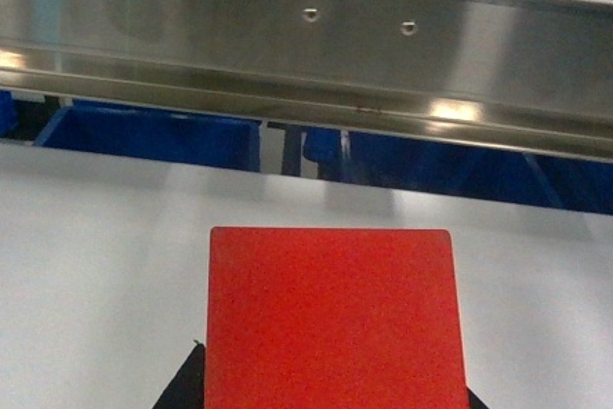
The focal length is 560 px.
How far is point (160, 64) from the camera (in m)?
0.350
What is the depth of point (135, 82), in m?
0.361
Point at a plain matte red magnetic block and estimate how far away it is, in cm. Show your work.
Location: (333, 375)
Opposite edges: (208, 357), (462, 359)
Apparent size = sqrt((462 - 208)^2 + (359 - 357)^2) = 254 px
Real size ≈ 3.4 cm
Depth = focal length * real size / apparent size = 560 * 3.4 / 254 = 7.5 cm
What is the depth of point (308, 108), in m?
0.367
